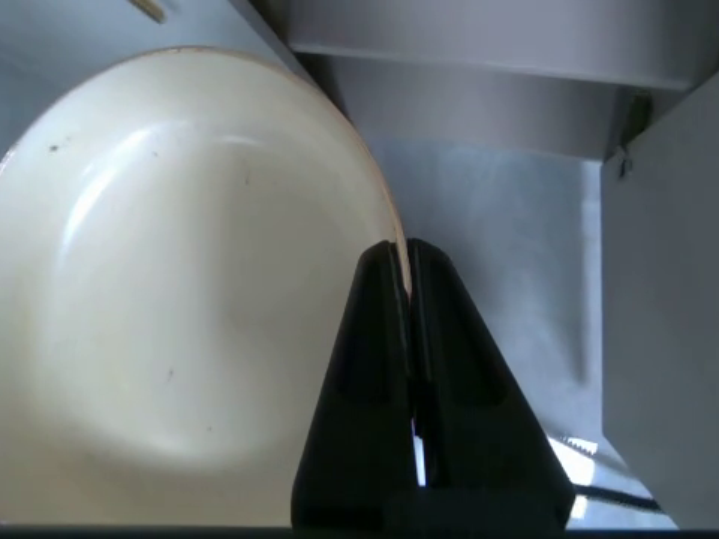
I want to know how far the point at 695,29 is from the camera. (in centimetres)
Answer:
41.9 cm
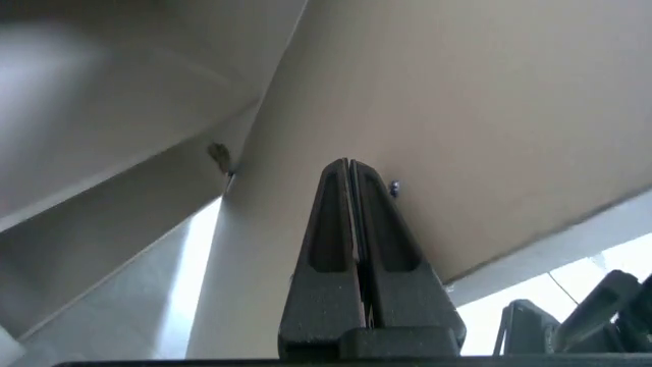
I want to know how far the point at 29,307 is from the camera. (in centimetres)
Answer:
45.8 cm
